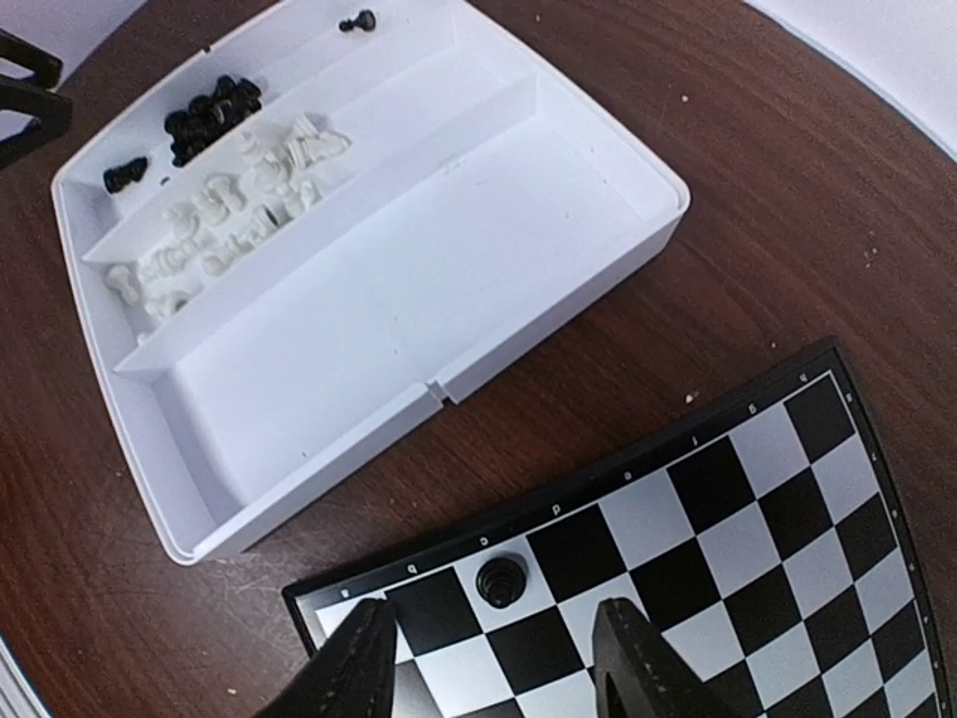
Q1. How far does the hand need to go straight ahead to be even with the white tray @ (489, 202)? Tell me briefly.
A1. About 19.3 cm, forward only.

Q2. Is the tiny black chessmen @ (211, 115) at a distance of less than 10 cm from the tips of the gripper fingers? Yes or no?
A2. No

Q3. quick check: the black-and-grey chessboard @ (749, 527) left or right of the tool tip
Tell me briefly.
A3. Right, judging by the image.

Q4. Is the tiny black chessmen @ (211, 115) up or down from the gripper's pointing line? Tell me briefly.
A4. Move the gripper up.

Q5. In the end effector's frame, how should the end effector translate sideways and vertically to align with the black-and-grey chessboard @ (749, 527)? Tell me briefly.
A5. It's 10.9 cm to the right and 5.5 cm down.

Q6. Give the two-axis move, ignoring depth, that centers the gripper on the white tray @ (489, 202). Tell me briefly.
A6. Approximately 0.1 cm to the left and 5.8 cm up.

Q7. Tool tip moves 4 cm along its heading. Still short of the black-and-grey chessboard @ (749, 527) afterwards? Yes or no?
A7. Yes

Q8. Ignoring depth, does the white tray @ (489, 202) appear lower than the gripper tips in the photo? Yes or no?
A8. No.

